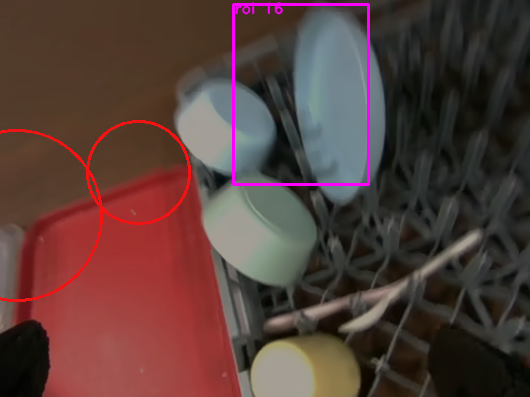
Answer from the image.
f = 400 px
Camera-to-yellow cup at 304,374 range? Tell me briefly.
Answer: Close to 31 centimeters.
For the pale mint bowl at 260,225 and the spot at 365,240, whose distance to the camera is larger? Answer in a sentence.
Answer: The spot at 365,240 is more distant.
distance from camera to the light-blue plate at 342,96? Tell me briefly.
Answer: Approximately 43 centimeters.
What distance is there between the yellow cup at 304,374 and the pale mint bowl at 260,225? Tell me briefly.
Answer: About 13 centimeters apart.
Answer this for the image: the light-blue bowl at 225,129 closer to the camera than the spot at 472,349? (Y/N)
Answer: N
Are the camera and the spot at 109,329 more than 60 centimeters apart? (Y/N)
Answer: N
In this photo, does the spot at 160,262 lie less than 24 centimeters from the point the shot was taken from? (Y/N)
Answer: N
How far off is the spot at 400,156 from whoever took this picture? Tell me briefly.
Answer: Somewhere near 48 centimeters.
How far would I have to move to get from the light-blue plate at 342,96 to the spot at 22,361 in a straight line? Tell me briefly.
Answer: Straight line: 40 centimeters.
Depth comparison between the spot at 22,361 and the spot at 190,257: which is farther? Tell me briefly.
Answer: Farther: the spot at 190,257
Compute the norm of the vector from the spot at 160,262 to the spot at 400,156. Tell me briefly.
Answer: Straight line: 32 centimeters.
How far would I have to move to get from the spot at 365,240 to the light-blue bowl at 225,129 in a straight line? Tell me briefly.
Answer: 19 centimeters
